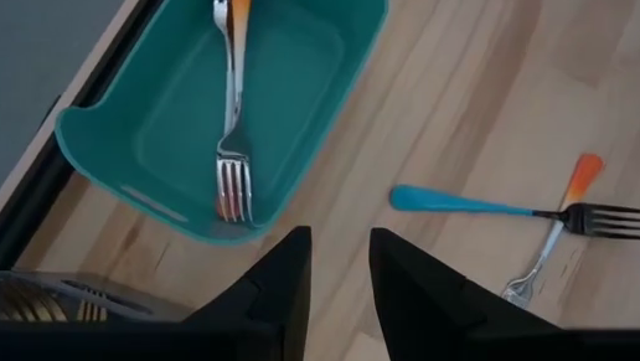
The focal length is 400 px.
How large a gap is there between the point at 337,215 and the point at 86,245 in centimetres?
19.2

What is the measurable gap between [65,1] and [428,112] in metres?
1.303

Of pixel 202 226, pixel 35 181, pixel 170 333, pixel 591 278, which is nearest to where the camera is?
pixel 170 333

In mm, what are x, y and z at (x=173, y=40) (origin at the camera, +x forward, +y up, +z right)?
(295, 104, -109)

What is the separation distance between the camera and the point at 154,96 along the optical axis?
0.992 ft

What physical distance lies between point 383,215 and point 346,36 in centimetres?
14.3

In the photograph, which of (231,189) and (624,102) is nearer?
(231,189)

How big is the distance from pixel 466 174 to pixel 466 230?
45mm

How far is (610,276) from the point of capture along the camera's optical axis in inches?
12.75

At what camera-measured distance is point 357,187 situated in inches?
12.54

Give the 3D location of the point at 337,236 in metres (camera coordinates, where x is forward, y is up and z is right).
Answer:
(0.313, -0.043, 0.014)

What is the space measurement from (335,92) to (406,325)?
249 millimetres

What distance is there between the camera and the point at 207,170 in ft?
1.002

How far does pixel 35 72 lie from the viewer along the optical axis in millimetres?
1147

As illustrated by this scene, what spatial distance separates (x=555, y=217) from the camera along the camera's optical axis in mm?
324

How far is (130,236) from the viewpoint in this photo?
0.301 metres

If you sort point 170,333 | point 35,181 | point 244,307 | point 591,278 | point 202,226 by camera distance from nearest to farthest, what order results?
point 170,333 < point 244,307 < point 202,226 < point 35,181 < point 591,278

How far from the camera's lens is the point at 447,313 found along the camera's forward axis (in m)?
0.063

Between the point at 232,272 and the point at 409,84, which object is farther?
the point at 409,84

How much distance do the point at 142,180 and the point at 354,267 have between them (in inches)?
6.58

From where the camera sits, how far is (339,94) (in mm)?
272

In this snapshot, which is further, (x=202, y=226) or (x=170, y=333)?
(x=202, y=226)

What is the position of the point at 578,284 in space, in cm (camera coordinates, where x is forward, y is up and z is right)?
(32.1, -8.3, 20.6)
